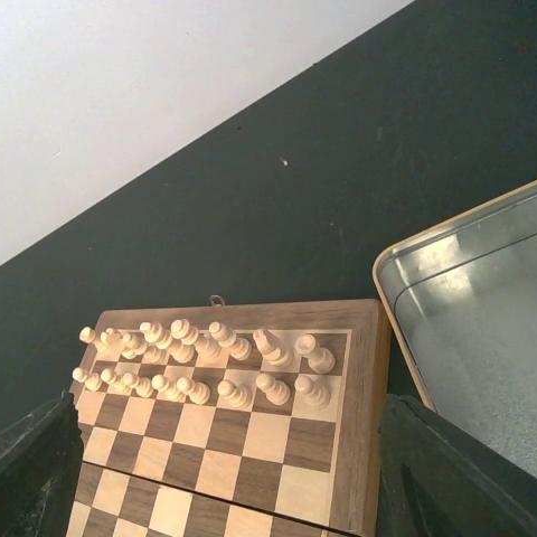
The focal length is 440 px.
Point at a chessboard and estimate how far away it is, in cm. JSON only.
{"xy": [294, 459], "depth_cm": 26.9}
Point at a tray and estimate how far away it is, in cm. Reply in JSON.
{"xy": [479, 291], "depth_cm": 28.5}
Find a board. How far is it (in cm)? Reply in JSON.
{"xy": [115, 503], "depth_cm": 32.3}
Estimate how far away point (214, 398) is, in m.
0.33
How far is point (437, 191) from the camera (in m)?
0.34
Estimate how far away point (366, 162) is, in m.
0.40
